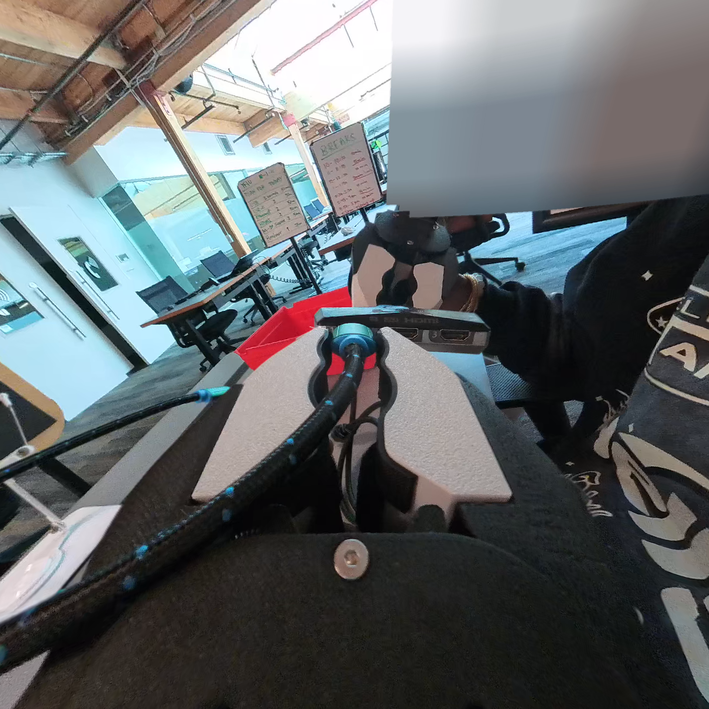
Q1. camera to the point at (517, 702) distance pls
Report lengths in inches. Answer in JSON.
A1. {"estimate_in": 1.4}

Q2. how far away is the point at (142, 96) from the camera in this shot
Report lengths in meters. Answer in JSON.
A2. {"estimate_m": 3.709}

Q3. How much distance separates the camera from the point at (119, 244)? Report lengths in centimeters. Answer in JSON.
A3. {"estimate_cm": 484.6}

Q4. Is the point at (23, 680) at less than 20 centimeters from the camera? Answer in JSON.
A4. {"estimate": false}

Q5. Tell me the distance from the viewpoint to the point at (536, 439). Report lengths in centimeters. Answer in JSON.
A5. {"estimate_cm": 47.1}

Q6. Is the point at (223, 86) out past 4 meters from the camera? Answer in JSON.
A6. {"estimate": true}

